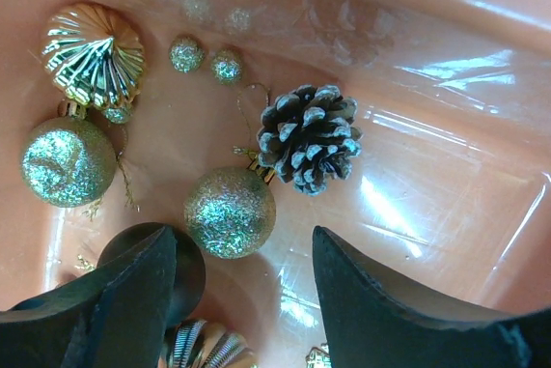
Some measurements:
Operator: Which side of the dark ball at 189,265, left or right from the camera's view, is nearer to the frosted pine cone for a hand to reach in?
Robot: Right
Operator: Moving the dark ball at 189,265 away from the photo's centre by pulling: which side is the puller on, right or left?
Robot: Left
